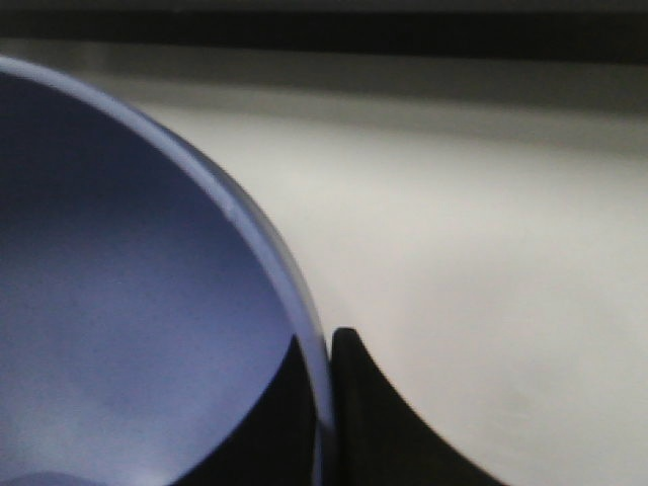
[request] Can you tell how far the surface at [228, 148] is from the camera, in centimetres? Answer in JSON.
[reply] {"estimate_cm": 38.8}
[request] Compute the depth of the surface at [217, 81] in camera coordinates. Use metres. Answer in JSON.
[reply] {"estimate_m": 0.376}
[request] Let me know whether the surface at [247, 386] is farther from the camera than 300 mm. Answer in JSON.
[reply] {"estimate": false}
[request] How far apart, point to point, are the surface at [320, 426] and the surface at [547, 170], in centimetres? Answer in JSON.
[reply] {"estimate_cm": 26.6}
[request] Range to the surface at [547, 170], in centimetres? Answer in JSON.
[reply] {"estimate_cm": 30.8}
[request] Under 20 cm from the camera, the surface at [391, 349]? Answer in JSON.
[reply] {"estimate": false}
